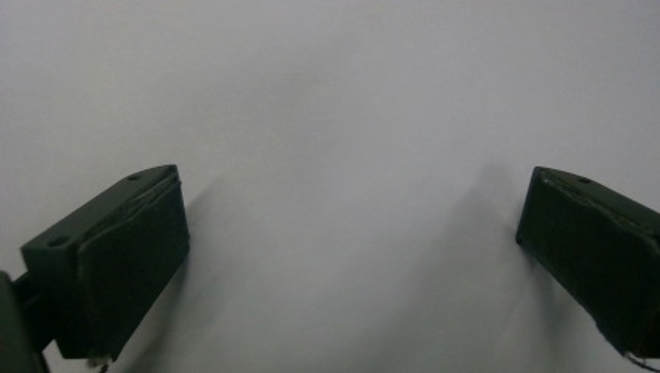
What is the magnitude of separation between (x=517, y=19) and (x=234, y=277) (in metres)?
0.15

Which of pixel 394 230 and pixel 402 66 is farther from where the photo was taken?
pixel 402 66

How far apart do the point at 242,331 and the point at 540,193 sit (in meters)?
0.09

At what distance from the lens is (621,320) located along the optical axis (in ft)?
0.21

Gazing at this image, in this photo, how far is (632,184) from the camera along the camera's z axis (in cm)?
11.8

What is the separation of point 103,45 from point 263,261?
4.32 inches

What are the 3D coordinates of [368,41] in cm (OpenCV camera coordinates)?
(1.6, -6.0, 13.8)

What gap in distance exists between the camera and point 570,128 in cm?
12.6

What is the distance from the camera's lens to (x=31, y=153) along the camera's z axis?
0.369 feet

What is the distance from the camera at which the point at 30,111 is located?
0.12 m

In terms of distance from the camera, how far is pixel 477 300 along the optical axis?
10.1 centimetres

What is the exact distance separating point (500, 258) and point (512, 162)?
1.46 inches

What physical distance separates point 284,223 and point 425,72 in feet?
0.27

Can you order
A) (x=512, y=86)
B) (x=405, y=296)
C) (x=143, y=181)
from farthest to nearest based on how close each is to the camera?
(x=512, y=86) → (x=405, y=296) → (x=143, y=181)

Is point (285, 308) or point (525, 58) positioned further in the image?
point (525, 58)

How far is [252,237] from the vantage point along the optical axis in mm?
105

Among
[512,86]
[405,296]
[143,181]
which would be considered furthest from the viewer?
[512,86]

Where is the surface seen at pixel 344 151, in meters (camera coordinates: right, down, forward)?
(0.006, -0.012, 0.119)

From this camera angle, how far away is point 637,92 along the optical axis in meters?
0.13

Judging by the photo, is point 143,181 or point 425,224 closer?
point 143,181

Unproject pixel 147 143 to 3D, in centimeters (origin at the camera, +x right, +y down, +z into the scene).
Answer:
(-6.3, -1.5, 11.7)

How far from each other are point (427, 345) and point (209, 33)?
0.456 ft

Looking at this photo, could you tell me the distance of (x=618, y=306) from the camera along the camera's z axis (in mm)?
65
